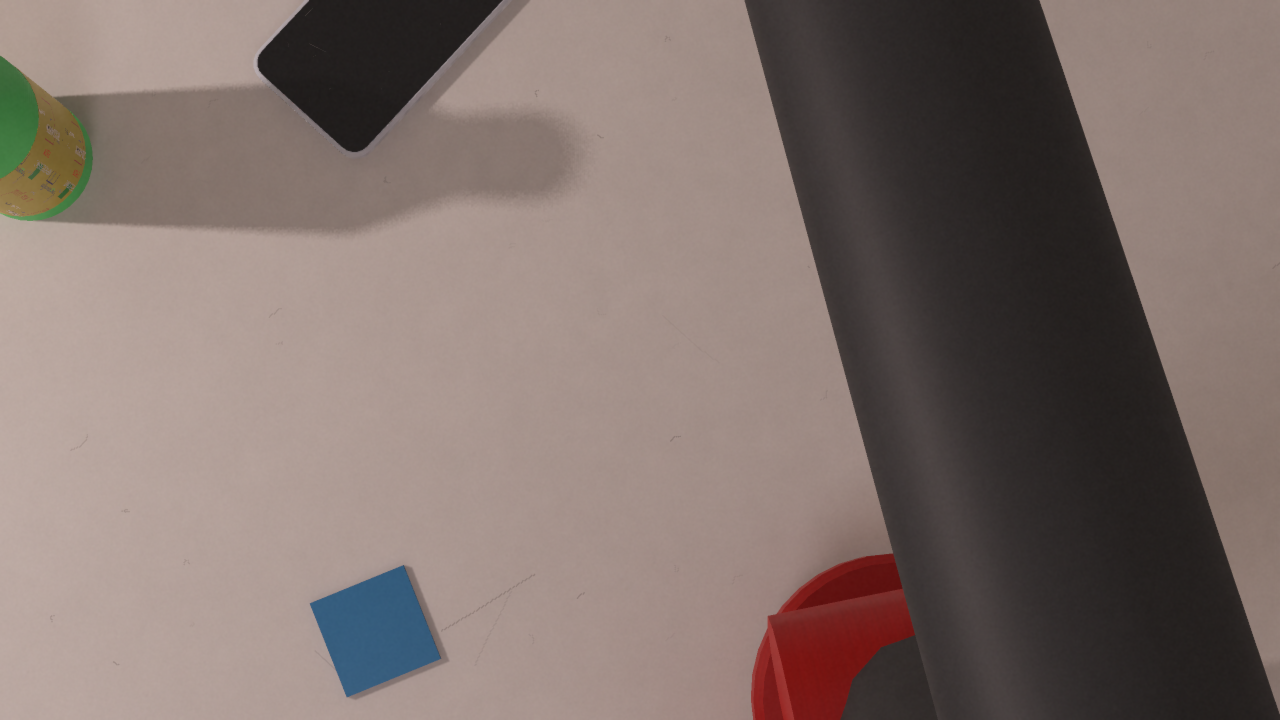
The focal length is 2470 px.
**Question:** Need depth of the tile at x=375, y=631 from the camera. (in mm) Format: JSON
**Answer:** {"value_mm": 1118}

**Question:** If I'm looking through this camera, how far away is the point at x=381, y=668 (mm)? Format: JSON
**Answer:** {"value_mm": 1116}

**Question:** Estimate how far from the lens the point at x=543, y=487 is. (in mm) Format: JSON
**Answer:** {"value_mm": 1126}

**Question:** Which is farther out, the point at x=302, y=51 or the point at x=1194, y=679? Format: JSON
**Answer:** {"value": "point at x=302, y=51"}

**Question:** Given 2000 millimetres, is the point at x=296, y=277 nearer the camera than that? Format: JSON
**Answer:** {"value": true}

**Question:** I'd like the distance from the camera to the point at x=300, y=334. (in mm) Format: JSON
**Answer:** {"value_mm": 1132}

